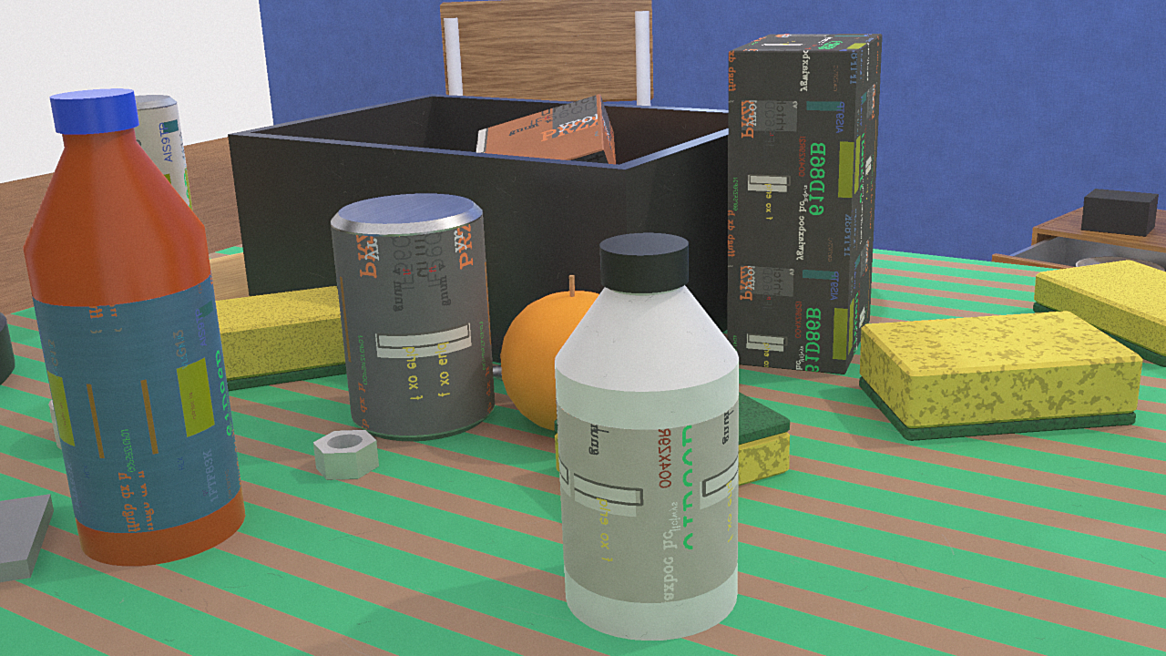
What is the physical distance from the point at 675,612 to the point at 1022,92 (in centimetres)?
288.3

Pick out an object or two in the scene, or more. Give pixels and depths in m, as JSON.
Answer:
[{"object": "box", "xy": [802, 198], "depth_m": 0.623}]

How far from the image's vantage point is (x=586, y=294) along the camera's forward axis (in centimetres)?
57.4

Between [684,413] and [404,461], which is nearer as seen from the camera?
[684,413]

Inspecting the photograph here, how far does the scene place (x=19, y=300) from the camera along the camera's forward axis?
3.492 metres

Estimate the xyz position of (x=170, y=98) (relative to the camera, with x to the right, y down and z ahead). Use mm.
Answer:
(-293, -163, 837)

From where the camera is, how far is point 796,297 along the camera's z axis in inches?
25.23

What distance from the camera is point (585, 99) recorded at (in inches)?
30.53

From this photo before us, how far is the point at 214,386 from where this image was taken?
0.477 meters

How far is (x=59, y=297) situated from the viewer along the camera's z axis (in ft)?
1.443

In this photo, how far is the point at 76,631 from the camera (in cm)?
43.0

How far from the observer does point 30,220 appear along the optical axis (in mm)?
4535

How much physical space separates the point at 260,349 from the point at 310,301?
1.91 inches

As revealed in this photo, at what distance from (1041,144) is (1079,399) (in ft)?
8.673

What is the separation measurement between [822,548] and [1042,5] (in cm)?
278.4

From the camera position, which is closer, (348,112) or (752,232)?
(752,232)

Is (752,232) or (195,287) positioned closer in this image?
(195,287)

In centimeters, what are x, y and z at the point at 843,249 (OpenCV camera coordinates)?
(13.8, -4.2, 62.3)
